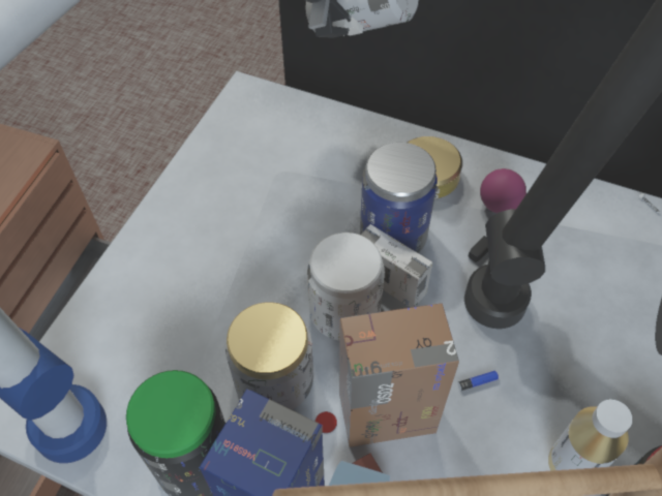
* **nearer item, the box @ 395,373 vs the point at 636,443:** the box @ 395,373
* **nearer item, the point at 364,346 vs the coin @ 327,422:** the point at 364,346
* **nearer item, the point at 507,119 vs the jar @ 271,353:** the jar @ 271,353
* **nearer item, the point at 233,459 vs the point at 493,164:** the point at 233,459
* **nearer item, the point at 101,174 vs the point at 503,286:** the point at 503,286
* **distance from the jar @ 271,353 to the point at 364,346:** 12 centimeters
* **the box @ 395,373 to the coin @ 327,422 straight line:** 18 centimeters
